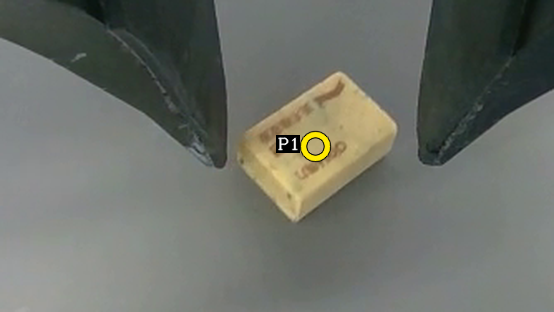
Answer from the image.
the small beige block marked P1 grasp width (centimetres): 2.4
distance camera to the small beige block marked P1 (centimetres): 15.0
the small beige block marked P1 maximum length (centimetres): 3.5
